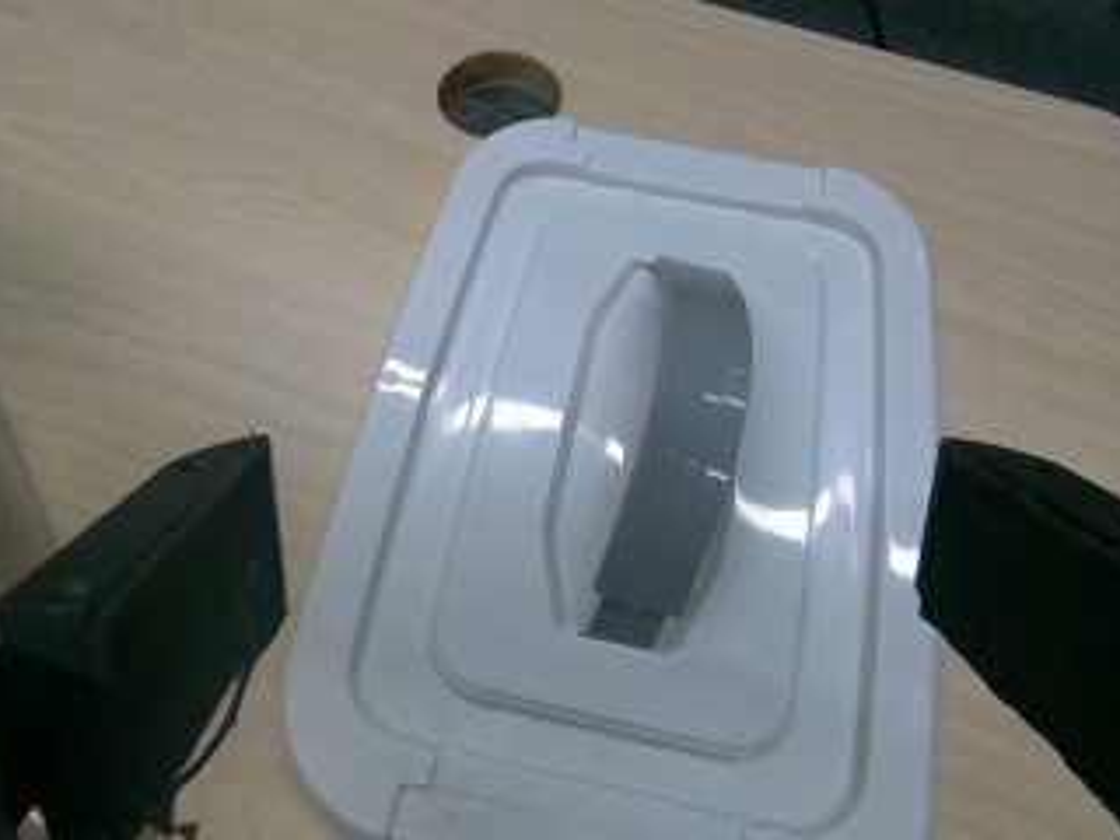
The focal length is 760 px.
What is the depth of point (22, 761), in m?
0.060
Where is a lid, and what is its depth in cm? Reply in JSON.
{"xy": [495, 526], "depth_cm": 21.7}
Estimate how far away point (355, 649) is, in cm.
20.1
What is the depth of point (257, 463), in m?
0.086
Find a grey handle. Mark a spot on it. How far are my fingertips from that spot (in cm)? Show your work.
Where the fingertips would meet: at (594, 463), depth ≈ 11.2 cm
Grey handle: at (680, 449), depth ≈ 19.0 cm
Forward = object depth − fingertip depth = 19.0 − 11.2 = 7.8 cm
Right of the fingertips ≈ 2.8 cm
Down from the fingertips ≈ 0.1 cm
Straight-line distance = √(forward² + right² + down²) = √(7.8² + 2.8² + 0.1²) = 8.3 cm
